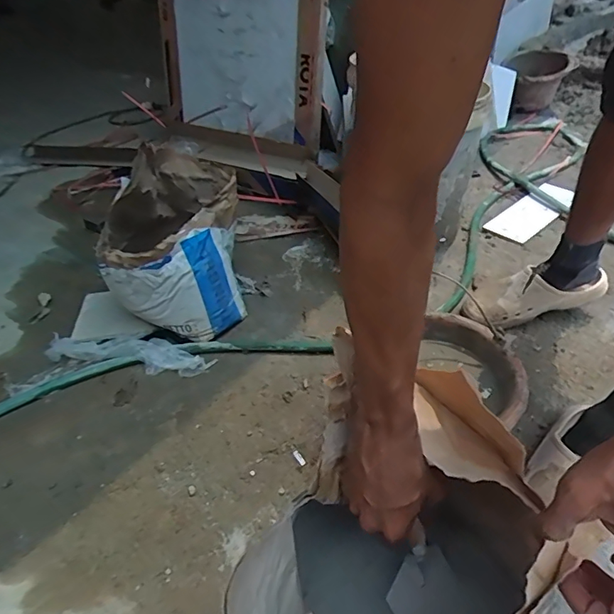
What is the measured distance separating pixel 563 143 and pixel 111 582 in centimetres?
174.0

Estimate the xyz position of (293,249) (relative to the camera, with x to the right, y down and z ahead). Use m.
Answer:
(-0.034, -0.148, 1.215)

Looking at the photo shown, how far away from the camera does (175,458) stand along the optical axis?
2.538ft

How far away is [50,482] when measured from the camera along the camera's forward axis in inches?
29.37

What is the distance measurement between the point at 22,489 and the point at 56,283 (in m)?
0.554

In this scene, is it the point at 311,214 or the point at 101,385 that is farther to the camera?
the point at 311,214

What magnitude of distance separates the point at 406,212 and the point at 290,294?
757 mm

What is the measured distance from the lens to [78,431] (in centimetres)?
81.6

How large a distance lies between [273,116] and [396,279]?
4.162ft

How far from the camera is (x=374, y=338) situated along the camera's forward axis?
1.293ft

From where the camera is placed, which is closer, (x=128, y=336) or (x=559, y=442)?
(x=559, y=442)

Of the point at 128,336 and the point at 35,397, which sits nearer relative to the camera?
the point at 35,397

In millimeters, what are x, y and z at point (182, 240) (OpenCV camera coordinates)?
(-234, -125, 881)

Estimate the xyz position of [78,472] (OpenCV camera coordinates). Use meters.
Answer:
(-0.370, 0.268, 0.759)

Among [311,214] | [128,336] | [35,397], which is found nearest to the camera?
[35,397]

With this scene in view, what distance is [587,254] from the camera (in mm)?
861

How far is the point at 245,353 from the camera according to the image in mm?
940

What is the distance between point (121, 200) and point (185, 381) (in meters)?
0.381

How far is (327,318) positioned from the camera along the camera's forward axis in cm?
100.6

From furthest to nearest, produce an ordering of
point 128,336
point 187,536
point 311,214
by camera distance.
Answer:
point 311,214, point 128,336, point 187,536

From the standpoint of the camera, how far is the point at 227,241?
39.49 inches

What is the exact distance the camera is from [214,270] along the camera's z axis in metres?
0.927

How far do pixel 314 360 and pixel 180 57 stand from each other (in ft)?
3.623
